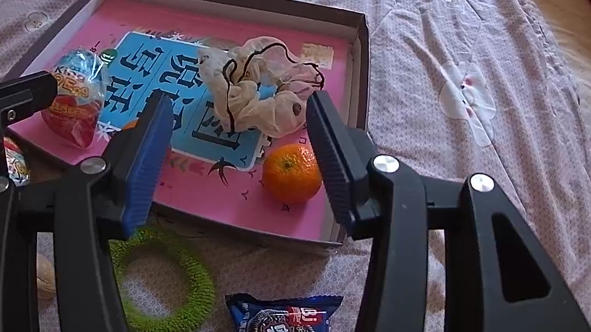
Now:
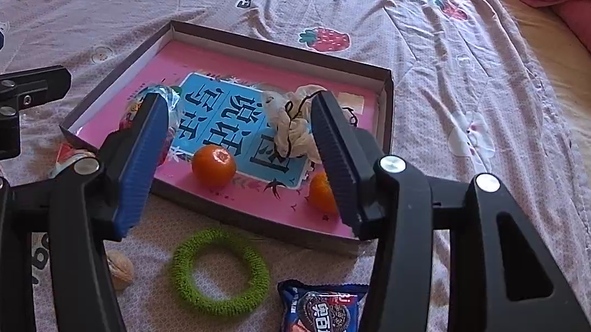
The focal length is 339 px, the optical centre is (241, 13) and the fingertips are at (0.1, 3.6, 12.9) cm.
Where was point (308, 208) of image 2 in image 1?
[264, 196]
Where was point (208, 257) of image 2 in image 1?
[140, 262]
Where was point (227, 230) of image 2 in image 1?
[160, 228]
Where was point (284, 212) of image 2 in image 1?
[235, 204]
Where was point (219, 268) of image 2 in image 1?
[155, 274]
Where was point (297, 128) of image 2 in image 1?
[242, 94]
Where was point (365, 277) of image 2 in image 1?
[340, 283]
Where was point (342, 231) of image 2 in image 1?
[310, 229]
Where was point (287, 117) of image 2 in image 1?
[224, 81]
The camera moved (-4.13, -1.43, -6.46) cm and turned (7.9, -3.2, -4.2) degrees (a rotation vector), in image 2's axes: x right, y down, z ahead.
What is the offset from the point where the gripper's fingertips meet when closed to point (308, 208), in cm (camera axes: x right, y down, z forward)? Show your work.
Same point in image 1: (264, 196)
Lens distortion: too large to triangulate
Depth by eye ≈ 25.2 cm
Right of the camera ≈ 5.8 cm
Down from the camera ≈ 16.8 cm
From the fingertips = (right, down, depth) − fingertips = (5.8, 16.8, 25.2) − (0.1, 3.6, 12.9) = (5.7, 13.2, 12.3) cm
Between the fingers? no
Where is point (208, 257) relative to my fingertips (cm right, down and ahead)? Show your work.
Same point in image 1: (140, 262)
Lens distortion: too large to triangulate
Depth by eye ≈ 21.2 cm
Right of the camera ≈ -2.6 cm
Down from the camera ≈ 19.0 cm
From the fingertips = (right, down, depth) − fingertips = (-2.6, 19.0, 21.2) − (0.1, 3.6, 12.9) = (-2.7, 15.4, 8.3) cm
Between the fingers? no
